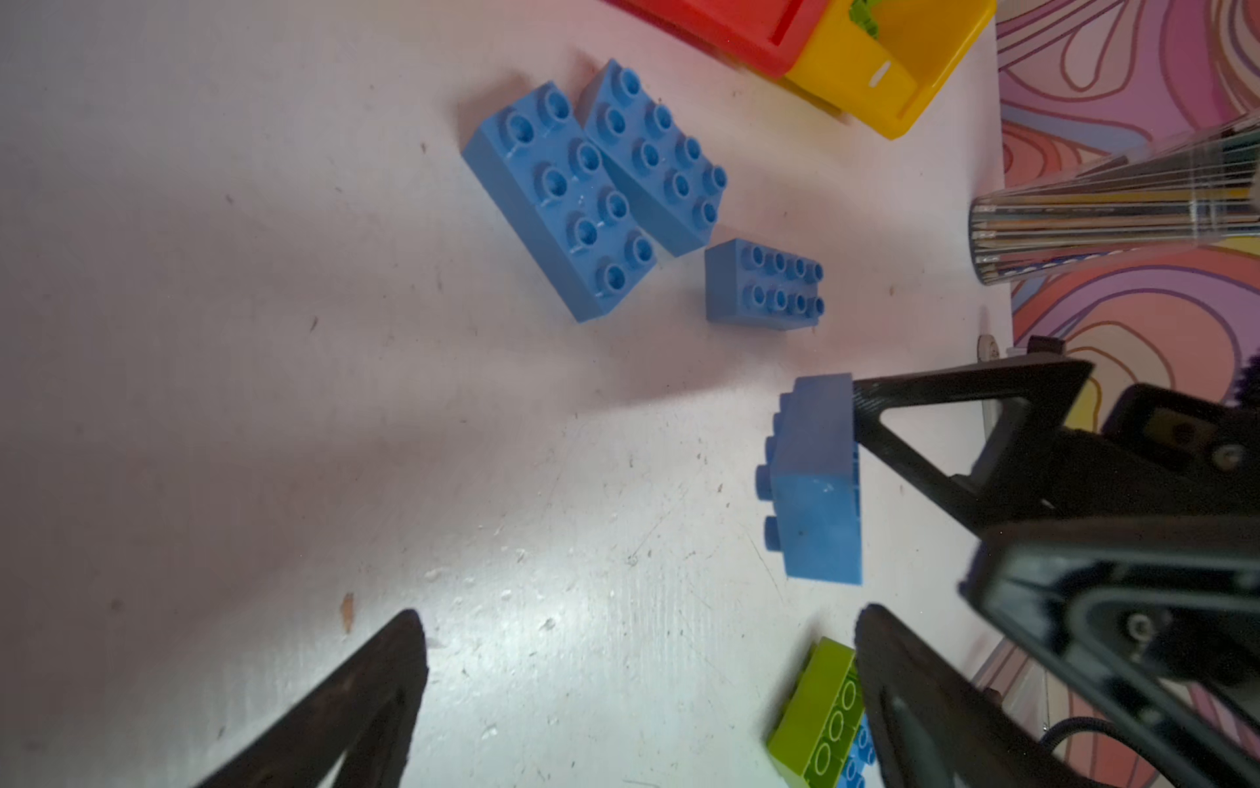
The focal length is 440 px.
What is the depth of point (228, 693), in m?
0.103
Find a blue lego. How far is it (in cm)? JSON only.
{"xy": [758, 283], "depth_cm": 19.4}
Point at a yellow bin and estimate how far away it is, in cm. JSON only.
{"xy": [881, 80], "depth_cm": 23.2}
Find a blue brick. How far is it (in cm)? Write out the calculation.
Position in the image: (531, 157)
Endpoints: (518, 235), (608, 175)
Size in the image = sqrt((608 - 518)^2 + (235 - 175)^2) = 108 px
Real size ≈ 3.6 cm
Distance = focal length * real size / size in the image = 440 * 3.6 / 108 = 14.7 cm
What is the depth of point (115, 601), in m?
0.093
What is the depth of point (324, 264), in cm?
11.7
